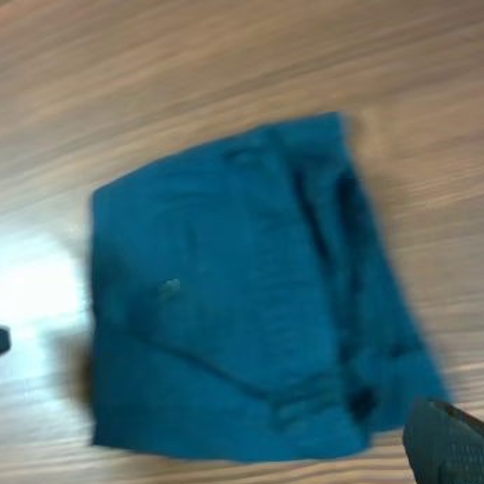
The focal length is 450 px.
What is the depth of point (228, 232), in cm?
35.7
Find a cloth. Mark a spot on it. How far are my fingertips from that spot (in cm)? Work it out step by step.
Where the fingertips would meet: at (196, 416), depth ≈ 9.5 cm
Cloth: at (262, 361), depth ≈ 33.0 cm
Forward = object depth - fingertip depth = 33.0 - 9.5 = 23.5 cm
Right of the fingertips ≈ 4.8 cm
Down from the fingertips ≈ 4.7 cm
Total distance = sqrt(forward^2 + right^2 + down^2) = sqrt(23.5^2 + 4.8^2 + 4.7^2) = 24.4 cm
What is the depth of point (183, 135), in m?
0.435
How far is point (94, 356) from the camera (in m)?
0.379
